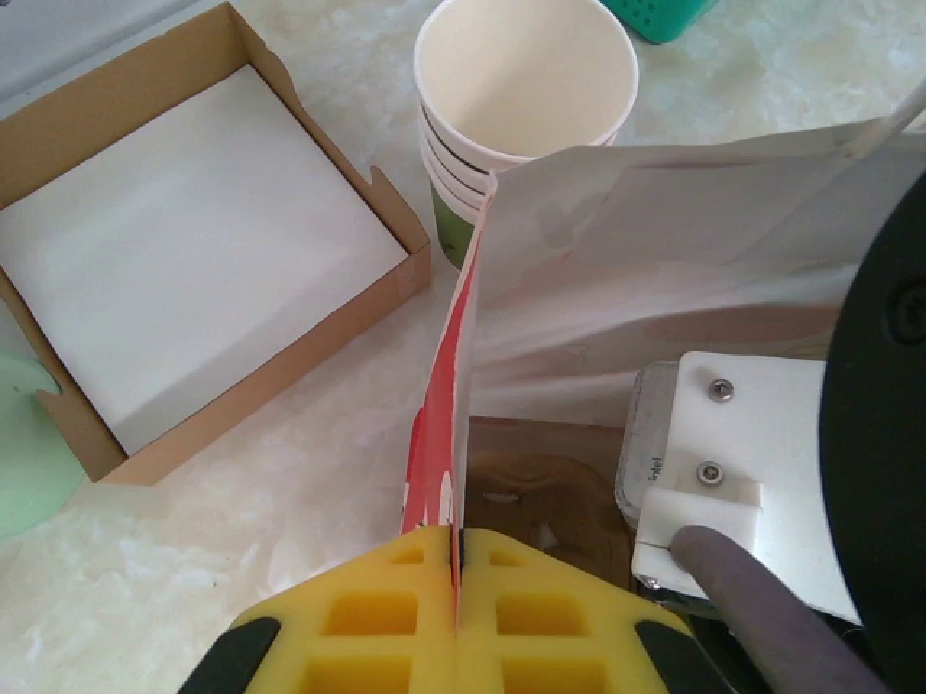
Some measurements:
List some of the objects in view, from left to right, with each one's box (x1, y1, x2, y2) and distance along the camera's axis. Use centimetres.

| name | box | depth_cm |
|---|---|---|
| brown cardboard box | [0, 4, 431, 484] | 34.0 |
| light green plastic object | [0, 353, 84, 538] | 29.1 |
| white paper sheet | [0, 67, 407, 454] | 34.9 |
| white paper cup | [414, 0, 638, 171] | 27.5 |
| white paper cup | [418, 108, 489, 194] | 23.0 |
| white paper cup | [420, 132, 485, 210] | 24.6 |

